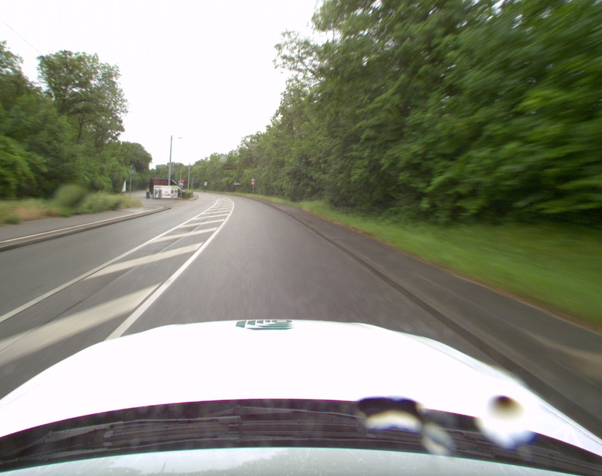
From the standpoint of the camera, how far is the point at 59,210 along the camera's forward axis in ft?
50.8

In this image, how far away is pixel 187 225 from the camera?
48.7 ft

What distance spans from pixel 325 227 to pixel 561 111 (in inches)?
302

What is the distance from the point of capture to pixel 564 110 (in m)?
8.30

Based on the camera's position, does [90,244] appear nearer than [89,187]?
Yes

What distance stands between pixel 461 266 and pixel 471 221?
6202 mm

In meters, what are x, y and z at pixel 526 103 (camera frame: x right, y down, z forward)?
(5.01, -3.03, 8.13)

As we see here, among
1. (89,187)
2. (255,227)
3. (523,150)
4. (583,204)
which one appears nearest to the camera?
(583,204)

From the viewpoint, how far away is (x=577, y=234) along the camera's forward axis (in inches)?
332

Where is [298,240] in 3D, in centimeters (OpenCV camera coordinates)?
(-17, 5, 1073)

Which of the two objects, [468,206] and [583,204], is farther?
[468,206]

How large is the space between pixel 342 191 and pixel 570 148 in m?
12.7

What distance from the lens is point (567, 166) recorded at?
7905 mm

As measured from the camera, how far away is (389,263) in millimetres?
7122

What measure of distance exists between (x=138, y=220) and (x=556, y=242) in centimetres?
1675

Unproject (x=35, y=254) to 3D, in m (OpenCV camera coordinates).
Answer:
(-6.61, 0.44, 7.95)

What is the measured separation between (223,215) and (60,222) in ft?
31.0

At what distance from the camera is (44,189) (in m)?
20.6

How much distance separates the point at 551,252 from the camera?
808 cm

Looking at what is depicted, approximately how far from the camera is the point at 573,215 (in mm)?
8953

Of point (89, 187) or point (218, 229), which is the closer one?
point (218, 229)

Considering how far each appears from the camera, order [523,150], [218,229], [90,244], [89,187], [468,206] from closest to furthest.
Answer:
[523,150] → [90,244] → [468,206] → [218,229] → [89,187]

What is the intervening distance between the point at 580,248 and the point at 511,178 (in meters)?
2.27
